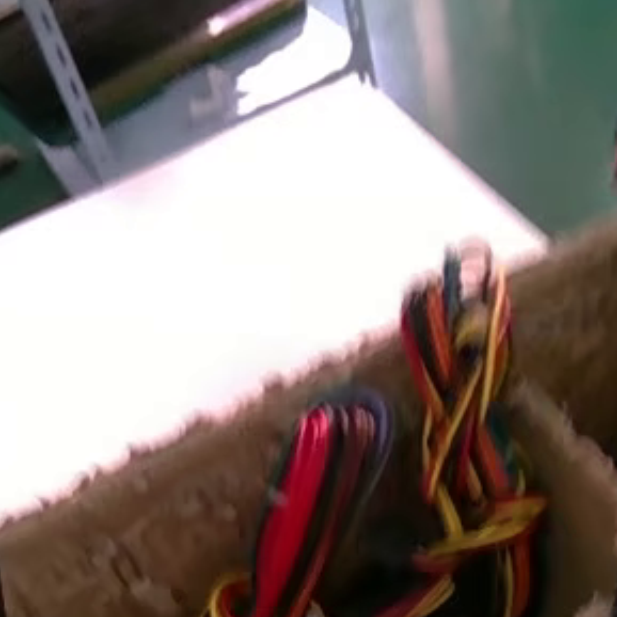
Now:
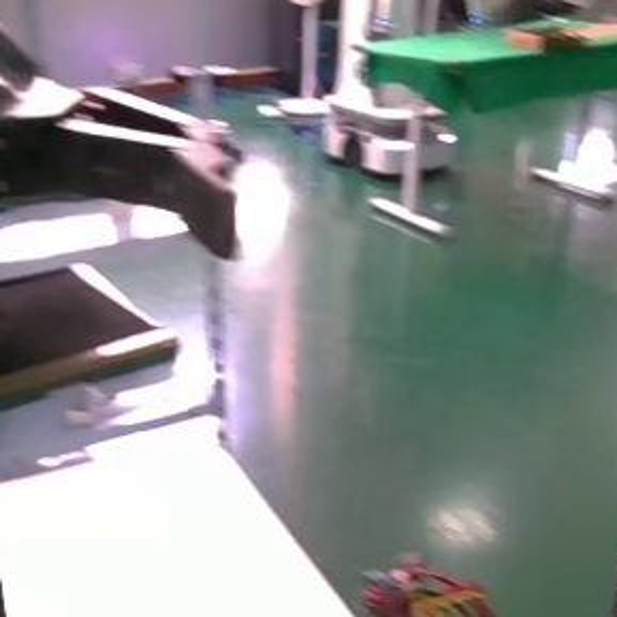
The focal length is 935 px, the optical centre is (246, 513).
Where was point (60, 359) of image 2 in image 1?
[172, 45]
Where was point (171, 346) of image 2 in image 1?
[295, 3]
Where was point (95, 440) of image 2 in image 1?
[226, 129]
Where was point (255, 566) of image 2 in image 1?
[431, 219]
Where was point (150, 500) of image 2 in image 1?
[292, 165]
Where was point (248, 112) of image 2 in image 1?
out of view
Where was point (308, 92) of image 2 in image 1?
out of view
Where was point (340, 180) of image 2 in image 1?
out of view
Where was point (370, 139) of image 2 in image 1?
out of view
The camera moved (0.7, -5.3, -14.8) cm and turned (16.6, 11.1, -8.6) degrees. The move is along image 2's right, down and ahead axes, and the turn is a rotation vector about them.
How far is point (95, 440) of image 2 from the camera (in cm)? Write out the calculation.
Match in image 1: (226, 129)
Lens distortion: small
Without the rotation = (226, 129) rotated by (-16.6, -11.1, 8.6) degrees = (85, 403)
Disparity in y = 403 - 440 = -37 px
Pixels from centre = 403 - 513 = -110 px
Depth = (focal length * move down - pixels from centre * move ahead) / disparity = (935 * (-5.3) - (-110) * (-14.8)) / (-37) = (-4955.5 - 1628) / (-37) = -6583.5 / (-37) = 177.9 cm
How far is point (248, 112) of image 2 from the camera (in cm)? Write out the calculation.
Match in image 1: out of view, so can't triangulate
Depth ≈ 573.3 cm
